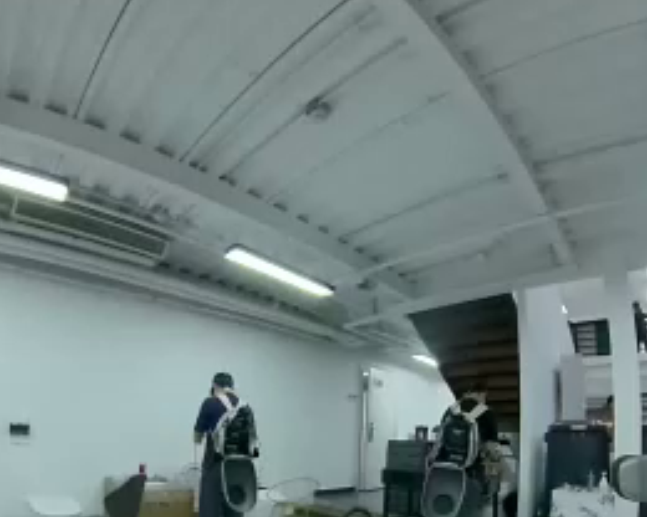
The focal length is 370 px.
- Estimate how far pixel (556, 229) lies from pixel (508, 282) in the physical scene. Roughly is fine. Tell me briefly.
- Roughly 0.9 metres.
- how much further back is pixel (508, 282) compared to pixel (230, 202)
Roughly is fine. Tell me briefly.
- Estimated 0.7 metres.
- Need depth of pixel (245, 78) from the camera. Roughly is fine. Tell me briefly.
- Maybe 2.0 metres.
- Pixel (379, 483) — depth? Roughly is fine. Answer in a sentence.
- It's about 5.0 metres away.
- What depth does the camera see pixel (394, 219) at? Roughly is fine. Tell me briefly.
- 3.2 metres from the camera.
